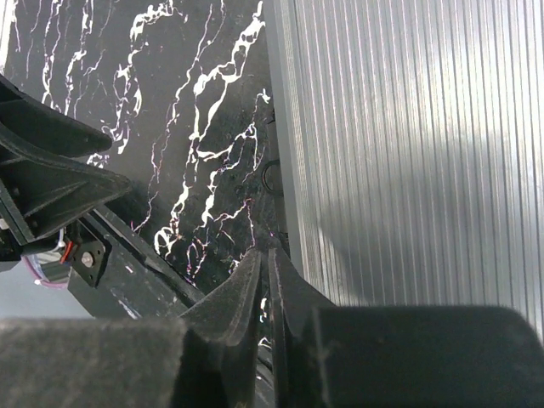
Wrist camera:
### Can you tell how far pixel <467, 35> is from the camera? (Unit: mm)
150

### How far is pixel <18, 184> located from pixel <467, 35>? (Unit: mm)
270

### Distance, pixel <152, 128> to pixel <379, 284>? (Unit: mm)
296

